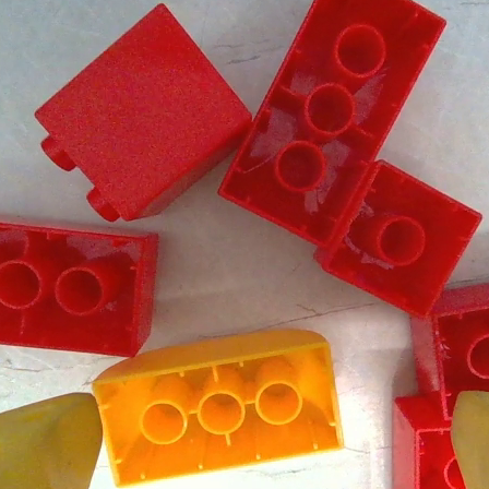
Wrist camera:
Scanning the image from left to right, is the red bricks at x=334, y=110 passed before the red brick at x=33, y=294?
no
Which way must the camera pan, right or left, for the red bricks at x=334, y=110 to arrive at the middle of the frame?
right
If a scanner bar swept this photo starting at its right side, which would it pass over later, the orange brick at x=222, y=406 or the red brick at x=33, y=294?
the red brick
